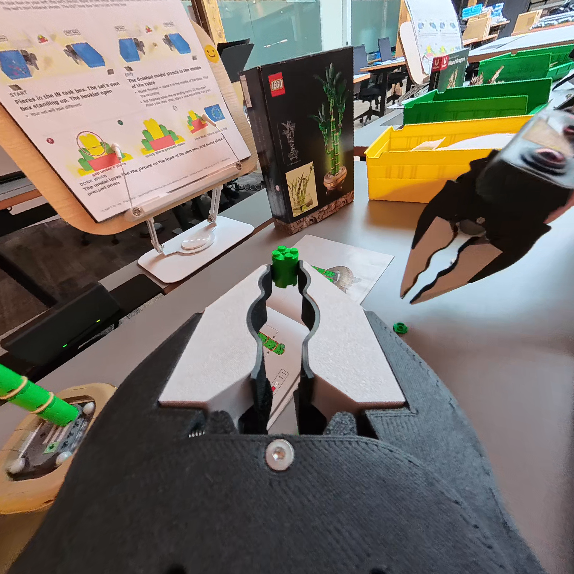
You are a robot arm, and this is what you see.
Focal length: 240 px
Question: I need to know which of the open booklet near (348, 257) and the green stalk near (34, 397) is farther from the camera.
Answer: The open booklet.

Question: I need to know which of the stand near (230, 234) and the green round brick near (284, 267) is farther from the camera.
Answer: The stand.

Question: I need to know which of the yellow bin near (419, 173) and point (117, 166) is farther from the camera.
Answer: The yellow bin near (419, 173).

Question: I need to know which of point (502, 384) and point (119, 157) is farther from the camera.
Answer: Point (119, 157).

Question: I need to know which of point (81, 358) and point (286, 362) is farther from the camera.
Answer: Point (81, 358).

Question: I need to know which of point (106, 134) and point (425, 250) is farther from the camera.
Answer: Point (106, 134).

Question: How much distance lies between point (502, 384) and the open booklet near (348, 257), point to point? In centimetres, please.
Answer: 25.2 centimeters.

